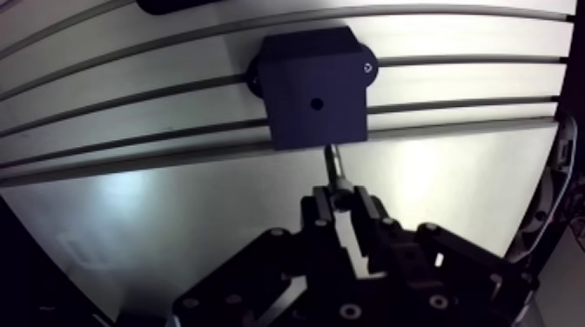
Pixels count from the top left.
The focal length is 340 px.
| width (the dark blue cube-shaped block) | 107 millimeters |
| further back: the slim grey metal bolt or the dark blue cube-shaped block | The dark blue cube-shaped block |
